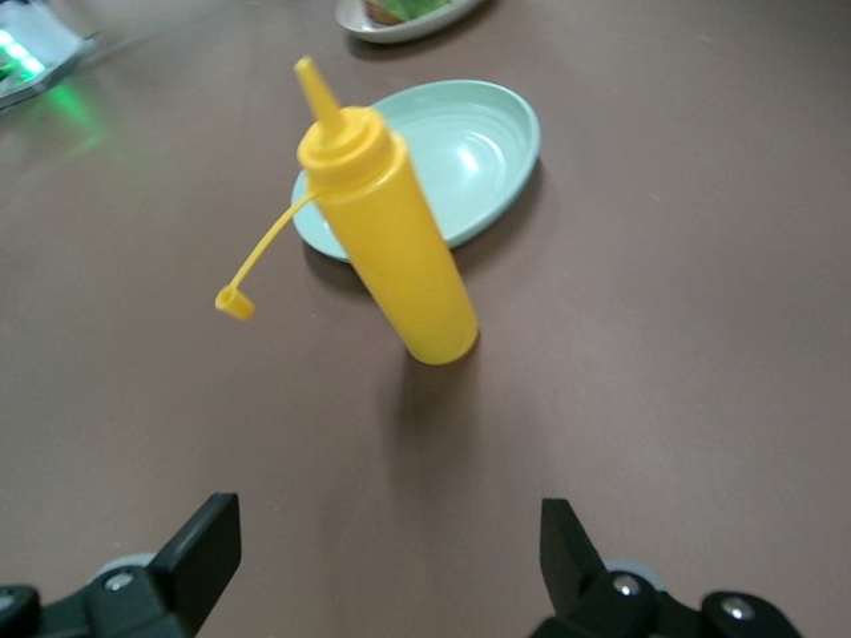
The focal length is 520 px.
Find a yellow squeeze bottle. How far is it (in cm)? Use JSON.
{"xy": [355, 160], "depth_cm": 19.6}
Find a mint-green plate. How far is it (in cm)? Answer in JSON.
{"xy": [471, 132], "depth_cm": 41.6}
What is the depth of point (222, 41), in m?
0.749
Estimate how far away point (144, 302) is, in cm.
44.3
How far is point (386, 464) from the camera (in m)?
0.282
